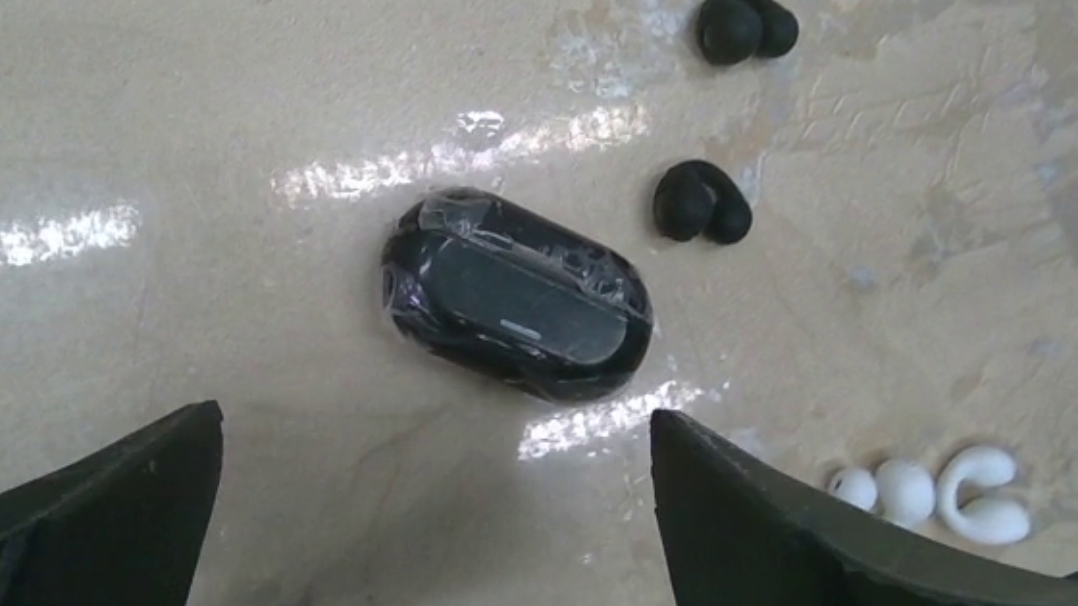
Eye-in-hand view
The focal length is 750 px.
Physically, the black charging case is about 6.5 cm in length.
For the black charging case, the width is 3.8 cm.
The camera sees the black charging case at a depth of 16.5 cm.
